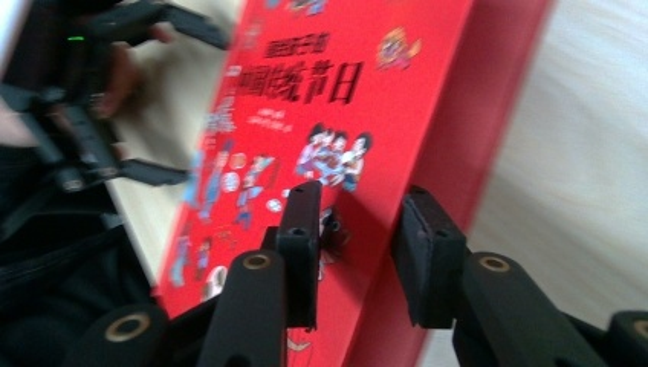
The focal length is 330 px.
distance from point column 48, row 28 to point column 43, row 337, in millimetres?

285 mm

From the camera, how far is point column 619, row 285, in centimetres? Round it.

12 cm

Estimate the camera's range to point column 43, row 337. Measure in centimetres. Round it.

31 cm

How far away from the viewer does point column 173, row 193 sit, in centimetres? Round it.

25 cm

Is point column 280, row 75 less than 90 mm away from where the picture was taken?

no

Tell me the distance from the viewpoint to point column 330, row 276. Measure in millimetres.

93 mm

